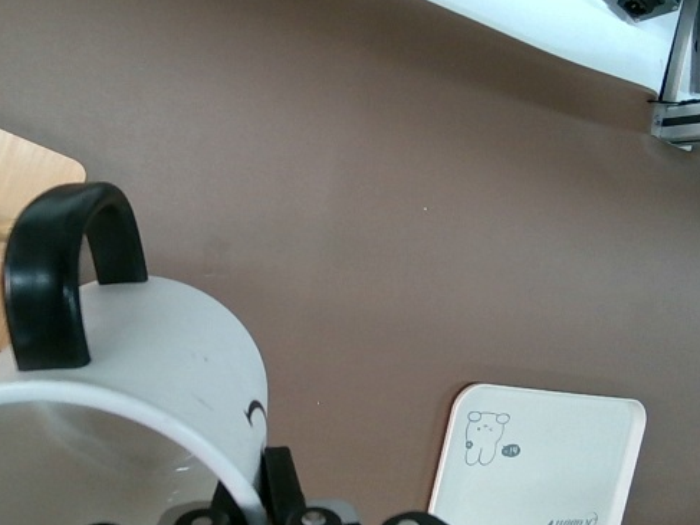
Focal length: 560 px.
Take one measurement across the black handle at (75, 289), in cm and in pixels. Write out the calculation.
Physical size ≈ 4.3 cm
Opposite edges: (67, 184), (82, 366)
Size in the image = sqrt((82 - 67)^2 + (366 - 184)^2) = 183 px
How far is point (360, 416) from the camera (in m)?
0.56
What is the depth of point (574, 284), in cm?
64.6
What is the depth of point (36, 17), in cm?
41.7
